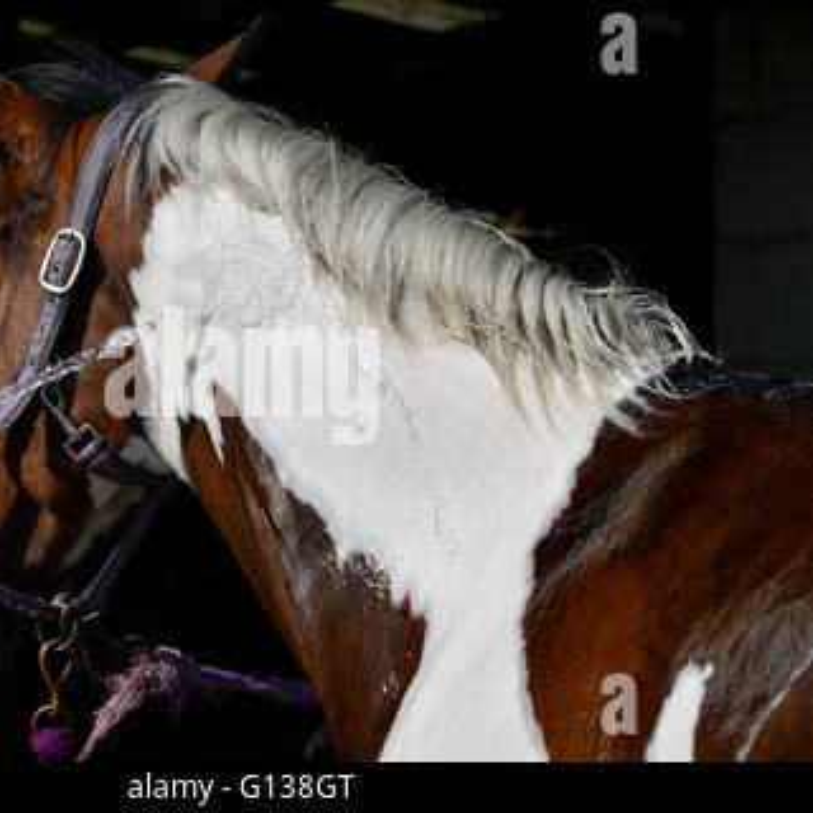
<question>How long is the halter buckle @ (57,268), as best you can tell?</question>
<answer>Around 0.2 ft, longest side.</answer>
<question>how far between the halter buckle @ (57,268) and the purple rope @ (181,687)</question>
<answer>Looks like 1.6 ft.</answer>
